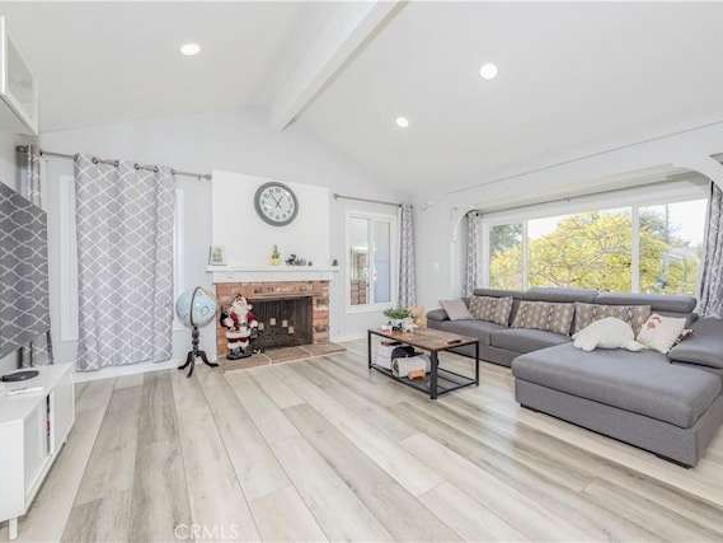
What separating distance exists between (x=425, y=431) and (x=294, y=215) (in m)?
3.42

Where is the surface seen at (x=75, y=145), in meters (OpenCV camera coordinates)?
(-2.89, -1.27, 3.66)

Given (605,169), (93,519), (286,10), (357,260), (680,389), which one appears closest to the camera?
(93,519)

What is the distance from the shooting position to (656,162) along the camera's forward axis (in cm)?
307

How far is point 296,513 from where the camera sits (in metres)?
1.65

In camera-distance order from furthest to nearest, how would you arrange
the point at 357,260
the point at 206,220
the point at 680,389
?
the point at 357,260 → the point at 206,220 → the point at 680,389

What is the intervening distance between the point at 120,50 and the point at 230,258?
93.2 inches

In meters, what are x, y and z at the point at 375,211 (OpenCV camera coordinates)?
(0.24, -0.99, 5.73)

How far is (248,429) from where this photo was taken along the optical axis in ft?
8.23

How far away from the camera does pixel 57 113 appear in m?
3.20

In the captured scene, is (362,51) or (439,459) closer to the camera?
(439,459)

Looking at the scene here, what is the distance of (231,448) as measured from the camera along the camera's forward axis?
2.25 metres

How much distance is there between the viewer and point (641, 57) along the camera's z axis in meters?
2.50

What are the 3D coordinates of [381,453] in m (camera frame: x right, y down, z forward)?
(0.13, 1.13, 2.14)

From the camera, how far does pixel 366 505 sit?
1.69m

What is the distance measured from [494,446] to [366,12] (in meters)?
2.93

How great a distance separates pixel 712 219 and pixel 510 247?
8.03 ft

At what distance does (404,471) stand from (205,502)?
1.03 metres

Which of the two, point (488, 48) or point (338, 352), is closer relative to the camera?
point (488, 48)

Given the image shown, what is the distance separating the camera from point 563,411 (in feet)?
8.12

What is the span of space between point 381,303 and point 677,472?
14.0ft

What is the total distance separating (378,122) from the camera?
4351 mm

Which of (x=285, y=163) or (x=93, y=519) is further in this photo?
(x=285, y=163)
